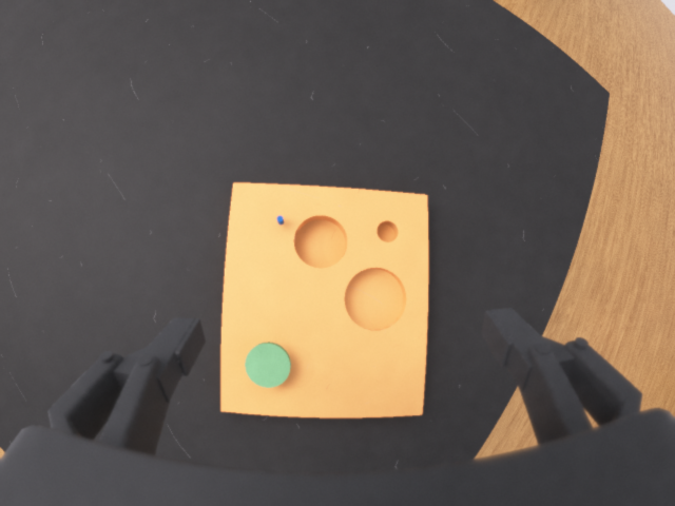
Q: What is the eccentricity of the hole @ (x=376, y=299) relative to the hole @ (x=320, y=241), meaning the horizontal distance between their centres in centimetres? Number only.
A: 5
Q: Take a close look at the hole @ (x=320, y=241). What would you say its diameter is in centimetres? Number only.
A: 4
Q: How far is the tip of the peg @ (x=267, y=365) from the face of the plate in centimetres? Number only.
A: 1
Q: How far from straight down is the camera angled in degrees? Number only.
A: 10
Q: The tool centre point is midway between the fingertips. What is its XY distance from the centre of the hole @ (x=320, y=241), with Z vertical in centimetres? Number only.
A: 5
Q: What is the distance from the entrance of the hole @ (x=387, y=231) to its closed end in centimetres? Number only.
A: 1
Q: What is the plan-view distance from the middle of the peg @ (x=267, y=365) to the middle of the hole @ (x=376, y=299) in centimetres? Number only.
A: 8
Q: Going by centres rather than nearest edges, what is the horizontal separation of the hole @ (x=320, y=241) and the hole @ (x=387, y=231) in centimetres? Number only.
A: 5
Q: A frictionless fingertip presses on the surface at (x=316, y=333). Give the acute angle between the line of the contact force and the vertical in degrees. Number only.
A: 0
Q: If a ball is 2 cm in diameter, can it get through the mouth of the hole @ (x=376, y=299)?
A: Yes.
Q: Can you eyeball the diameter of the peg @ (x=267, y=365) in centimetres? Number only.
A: 3
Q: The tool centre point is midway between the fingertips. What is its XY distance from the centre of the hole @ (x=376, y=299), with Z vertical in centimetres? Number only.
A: 4
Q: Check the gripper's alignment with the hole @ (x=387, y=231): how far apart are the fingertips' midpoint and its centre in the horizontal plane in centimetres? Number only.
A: 7
